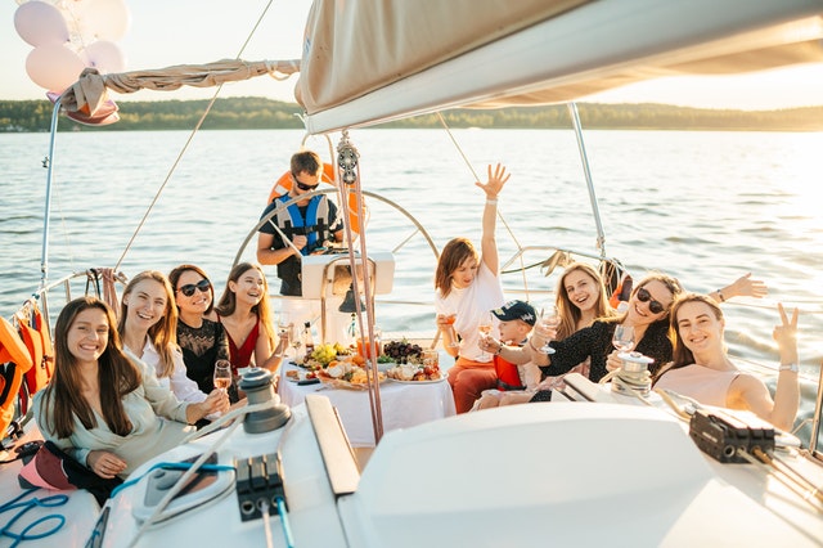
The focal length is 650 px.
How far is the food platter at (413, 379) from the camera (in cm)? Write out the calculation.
Endpoints: (388, 379), (446, 379)
Real span ≈ 21.4 cm
Span in the image = 446 - 388 = 58 px
Distance = focal length * real span / span in the image = 650 * 21.4 / 58 = 239.8 cm
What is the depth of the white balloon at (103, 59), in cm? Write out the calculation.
Endpoints: (80, 56), (125, 56)
Real span ≈ 27.1 cm
Span in the image = 125 - 80 = 45 px
Distance = focal length * real span / span in the image = 650 * 27.1 / 45 = 391.4 cm
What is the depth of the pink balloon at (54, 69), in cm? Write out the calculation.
Endpoints: (24, 66), (85, 66)
Real span ≈ 33.6 cm
Span in the image = 85 - 24 = 61 px
Distance = focal length * real span / span in the image = 650 * 33.6 / 61 = 358.0 cm
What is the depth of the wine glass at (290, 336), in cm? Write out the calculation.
Endpoints: (287, 311), (291, 358)
Real span ≈ 19.7 cm
Span in the image = sqrt((291 - 287)^2 + (358 - 311)^2) = 47 px
Distance = focal length * real span / span in the image = 650 * 19.7 / 47 = 272.4 cm
